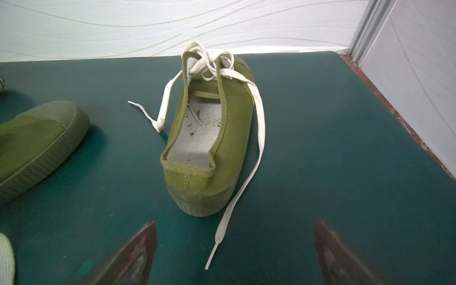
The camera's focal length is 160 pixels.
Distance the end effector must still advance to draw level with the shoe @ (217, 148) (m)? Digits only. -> 0.074
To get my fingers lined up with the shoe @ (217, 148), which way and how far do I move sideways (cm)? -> left: 1.8
